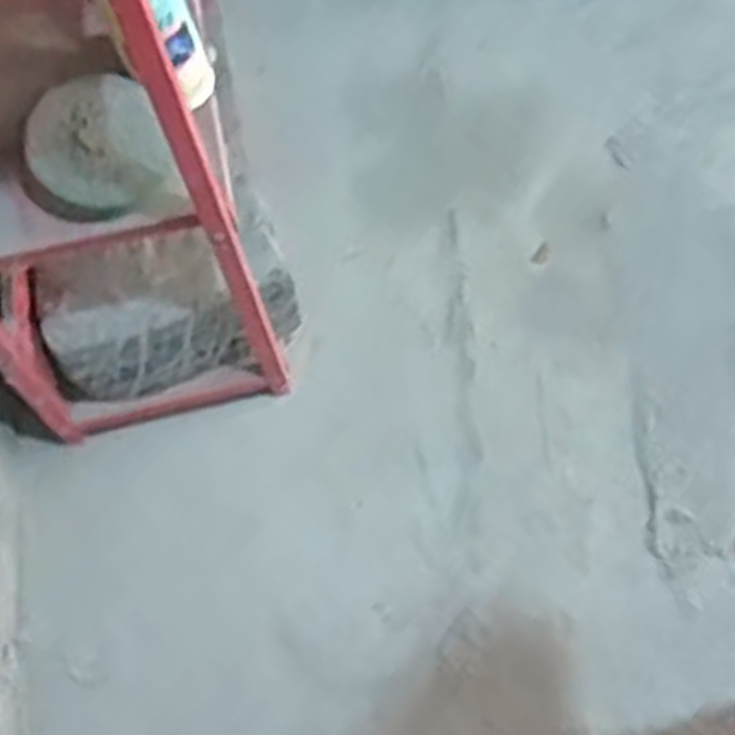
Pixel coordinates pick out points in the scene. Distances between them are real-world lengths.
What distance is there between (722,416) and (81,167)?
85.2 cm

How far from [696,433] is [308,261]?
56.6 centimetres

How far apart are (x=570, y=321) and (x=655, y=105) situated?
38.1 centimetres

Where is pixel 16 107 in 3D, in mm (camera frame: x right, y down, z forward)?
(-356, -266, 1175)

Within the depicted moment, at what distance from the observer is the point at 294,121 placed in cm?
167.4

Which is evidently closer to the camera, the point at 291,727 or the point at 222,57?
the point at 291,727

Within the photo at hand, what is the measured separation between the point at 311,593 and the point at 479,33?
86.9 centimetres

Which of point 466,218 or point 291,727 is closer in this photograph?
point 291,727

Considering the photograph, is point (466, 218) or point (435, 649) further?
point (466, 218)

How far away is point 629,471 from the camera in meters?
1.45

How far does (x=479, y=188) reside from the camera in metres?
1.62

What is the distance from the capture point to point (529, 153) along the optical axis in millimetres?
1628

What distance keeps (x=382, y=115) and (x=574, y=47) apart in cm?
32.9

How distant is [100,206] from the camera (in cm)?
116.0

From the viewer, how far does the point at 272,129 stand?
1666 mm

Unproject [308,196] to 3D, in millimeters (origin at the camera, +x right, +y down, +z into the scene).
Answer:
(-83, -243, 1617)

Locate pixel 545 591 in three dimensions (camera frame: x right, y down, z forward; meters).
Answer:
(0.214, 0.263, 1.399)

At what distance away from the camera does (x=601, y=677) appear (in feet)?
4.45

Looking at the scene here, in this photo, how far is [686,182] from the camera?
1.60m

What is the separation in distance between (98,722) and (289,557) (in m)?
0.27

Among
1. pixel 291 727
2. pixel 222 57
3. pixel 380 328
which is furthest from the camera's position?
pixel 222 57

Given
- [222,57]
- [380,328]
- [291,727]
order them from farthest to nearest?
[222,57]
[380,328]
[291,727]

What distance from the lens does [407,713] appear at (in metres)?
1.35
